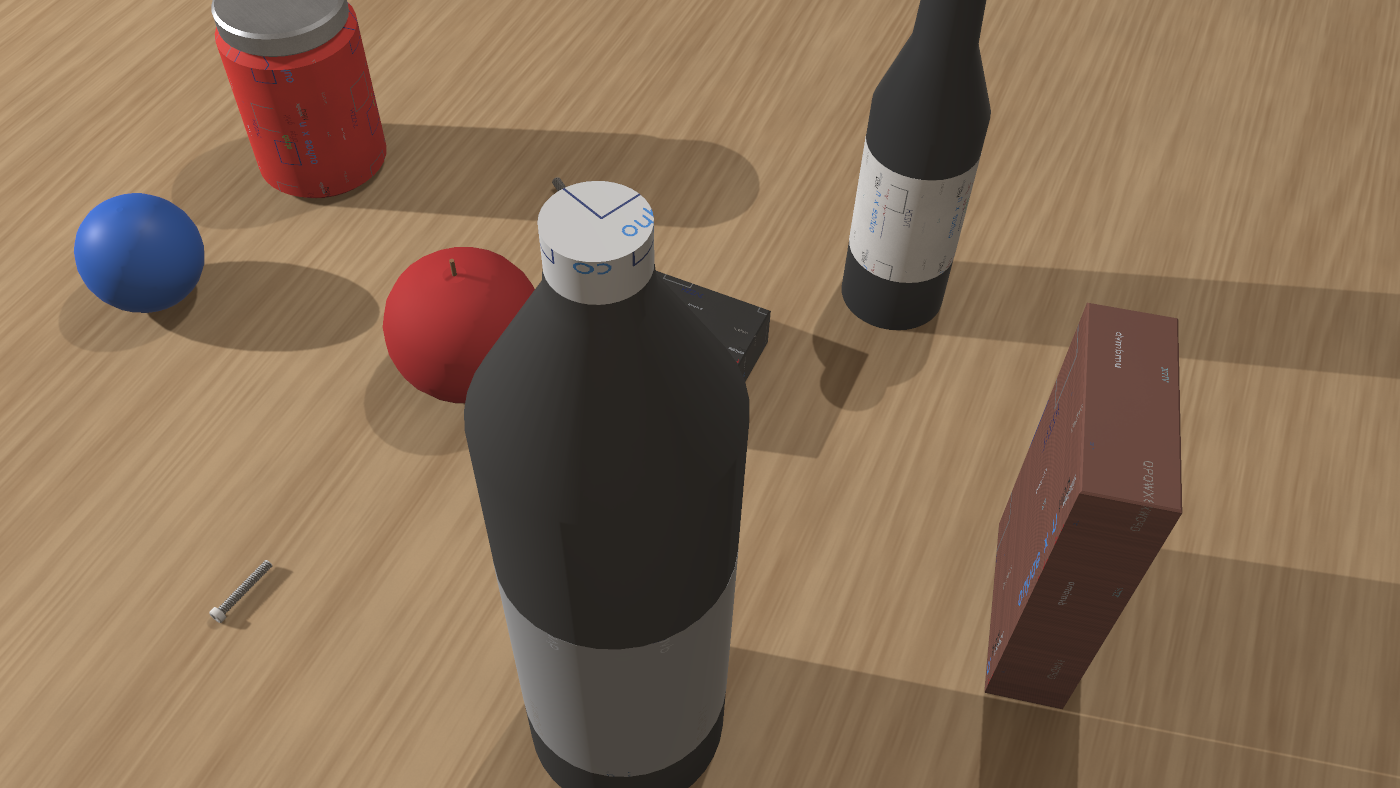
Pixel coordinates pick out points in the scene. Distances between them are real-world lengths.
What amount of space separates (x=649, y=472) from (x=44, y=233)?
0.564m

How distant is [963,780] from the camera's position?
1.792 ft

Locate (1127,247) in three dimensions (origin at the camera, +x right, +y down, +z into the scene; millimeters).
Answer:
(263, -90, 756)

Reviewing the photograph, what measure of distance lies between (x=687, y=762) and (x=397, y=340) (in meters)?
0.259

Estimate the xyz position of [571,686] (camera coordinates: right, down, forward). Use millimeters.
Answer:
(-46, 105, 442)

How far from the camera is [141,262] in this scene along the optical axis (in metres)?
0.660

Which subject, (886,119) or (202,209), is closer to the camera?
(886,119)

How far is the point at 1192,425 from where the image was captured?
67.2 cm

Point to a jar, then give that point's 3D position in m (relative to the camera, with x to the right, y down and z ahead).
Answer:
[302,92], at (-0.226, -0.172, 0.699)

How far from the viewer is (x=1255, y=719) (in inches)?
22.32

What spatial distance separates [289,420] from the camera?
0.661m

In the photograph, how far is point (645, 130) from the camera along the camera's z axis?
81.4cm

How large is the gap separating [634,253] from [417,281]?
0.339 meters

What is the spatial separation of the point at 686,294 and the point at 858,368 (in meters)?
0.105

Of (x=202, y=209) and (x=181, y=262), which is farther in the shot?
(x=202, y=209)

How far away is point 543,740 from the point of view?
1.674ft

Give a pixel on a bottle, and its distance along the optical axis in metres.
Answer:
[612, 501], 0.349 metres

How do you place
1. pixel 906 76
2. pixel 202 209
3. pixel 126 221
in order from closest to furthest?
pixel 906 76
pixel 126 221
pixel 202 209

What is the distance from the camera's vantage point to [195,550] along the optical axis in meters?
0.610
